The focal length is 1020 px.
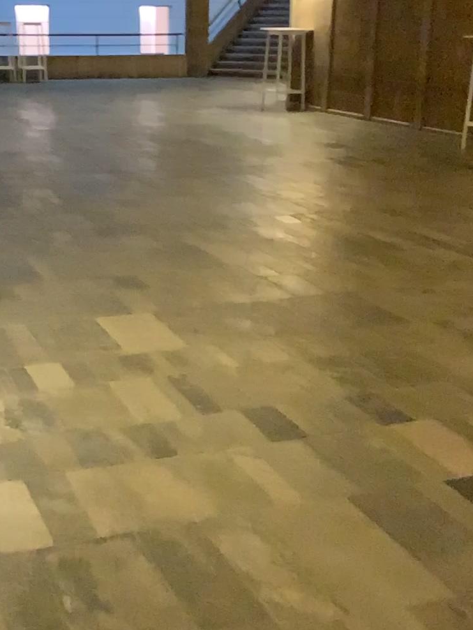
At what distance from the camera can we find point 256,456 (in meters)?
3.52

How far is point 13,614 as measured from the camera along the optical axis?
255cm

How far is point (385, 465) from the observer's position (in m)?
3.48

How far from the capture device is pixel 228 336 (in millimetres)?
4690

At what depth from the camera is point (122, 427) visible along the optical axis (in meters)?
3.70

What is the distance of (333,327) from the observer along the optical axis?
4.86 metres

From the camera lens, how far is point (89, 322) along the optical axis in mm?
4812

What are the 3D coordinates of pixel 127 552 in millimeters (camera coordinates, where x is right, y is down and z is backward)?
(-309, 676, -2870)

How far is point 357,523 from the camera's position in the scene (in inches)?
122

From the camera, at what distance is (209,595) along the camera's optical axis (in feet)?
8.79
